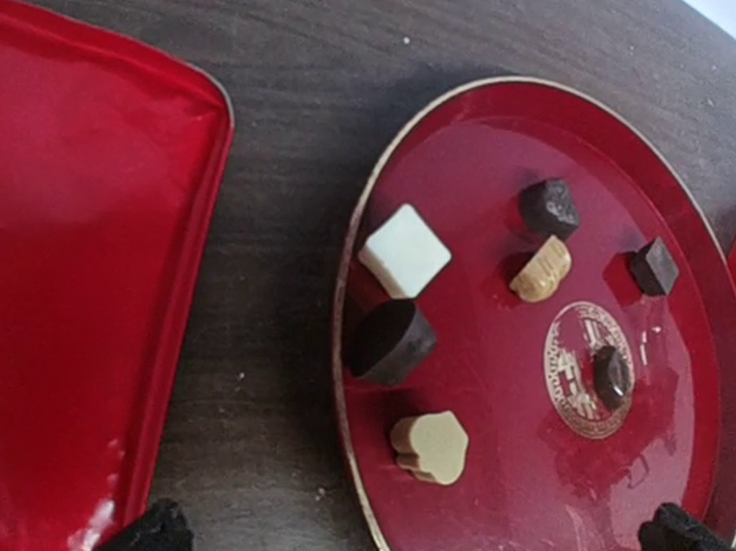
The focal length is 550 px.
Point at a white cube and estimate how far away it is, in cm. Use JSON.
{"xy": [403, 253], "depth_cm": 20.2}
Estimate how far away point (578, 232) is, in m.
0.29
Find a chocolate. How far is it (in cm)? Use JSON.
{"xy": [392, 339], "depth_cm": 18.0}
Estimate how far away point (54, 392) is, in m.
0.14
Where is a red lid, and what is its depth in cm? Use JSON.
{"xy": [51, 152], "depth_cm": 15.8}
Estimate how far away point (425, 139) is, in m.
0.24
